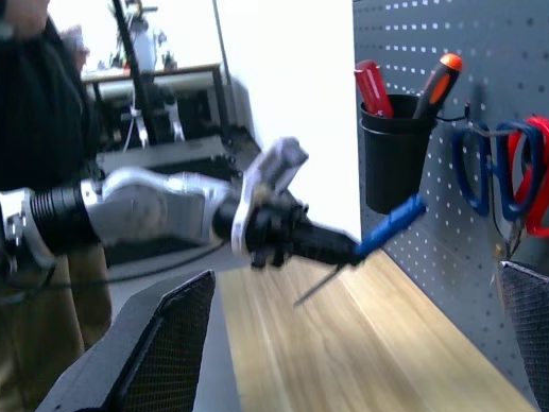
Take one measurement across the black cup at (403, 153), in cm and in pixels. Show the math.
Physical size ≈ 6.7 cm
Endpoints: (365, 155), (425, 152)
Size in pixels = √((425 - 365)² + (155 - 152)²) = 60 px
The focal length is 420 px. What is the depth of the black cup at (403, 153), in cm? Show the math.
Distance = focal length × physical size / size in pixels = 420 × 6.7 / 60 = 46.9 cm
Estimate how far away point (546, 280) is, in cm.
8.4
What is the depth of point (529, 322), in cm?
9.1
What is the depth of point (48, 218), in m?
0.36
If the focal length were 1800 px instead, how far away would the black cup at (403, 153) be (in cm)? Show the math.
Distance = focal length × physical size / size in pixels = 1800 × 6.7 / 60 = 201.0 cm
